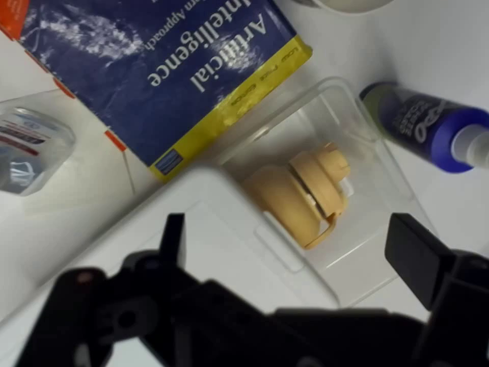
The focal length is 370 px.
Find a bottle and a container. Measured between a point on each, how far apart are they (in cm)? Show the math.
Bottle: at (446, 130), depth ≈ 28.1 cm
Container: at (324, 118), depth ≈ 39.7 cm
Offset across the image ≈ 6.5 cm
Depth offset = 39.7 − 28.1 = 11.6 cm
Straight-line distance = √(offset across the image² + depth offset²) = √(6.5² + 11.6²) = 13.3 cm
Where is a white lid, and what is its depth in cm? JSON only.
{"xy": [482, 149], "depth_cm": 25.6}
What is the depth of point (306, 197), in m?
0.350
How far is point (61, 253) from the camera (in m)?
0.439
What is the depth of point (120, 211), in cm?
42.5
